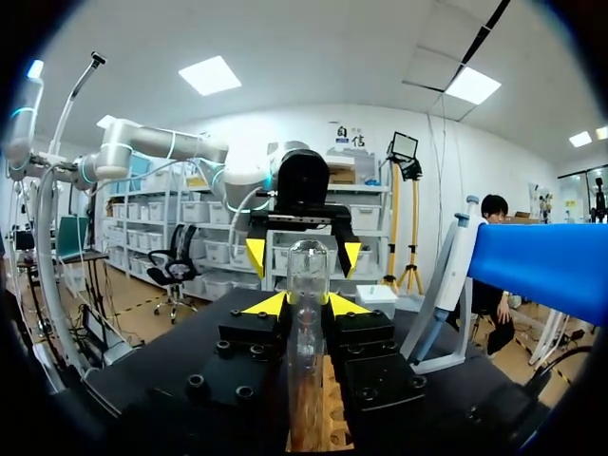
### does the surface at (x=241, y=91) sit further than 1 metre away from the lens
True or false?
true

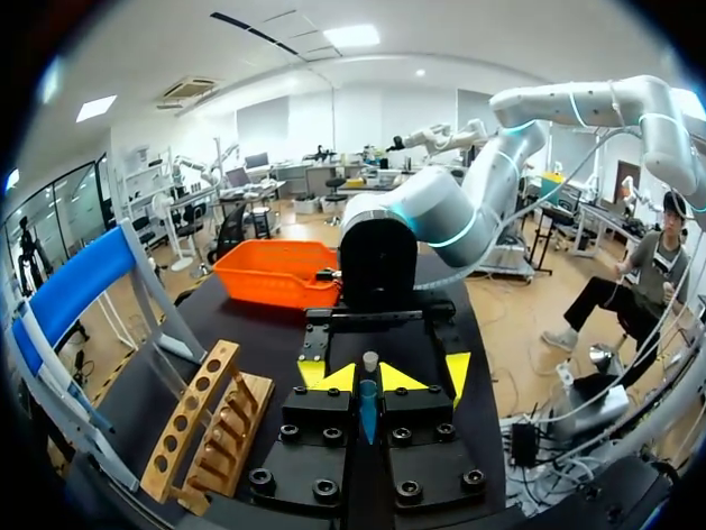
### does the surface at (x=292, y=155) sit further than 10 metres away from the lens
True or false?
false

